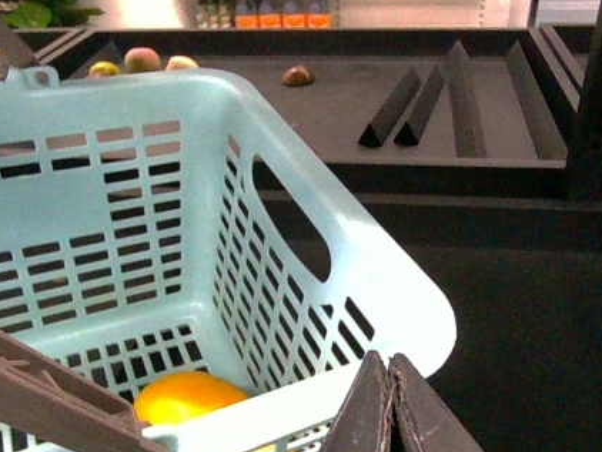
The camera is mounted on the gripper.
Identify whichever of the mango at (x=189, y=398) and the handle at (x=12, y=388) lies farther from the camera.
The mango
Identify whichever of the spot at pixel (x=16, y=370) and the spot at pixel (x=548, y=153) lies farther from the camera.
The spot at pixel (x=548, y=153)
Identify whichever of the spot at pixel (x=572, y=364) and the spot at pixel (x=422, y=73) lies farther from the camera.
The spot at pixel (x=422, y=73)
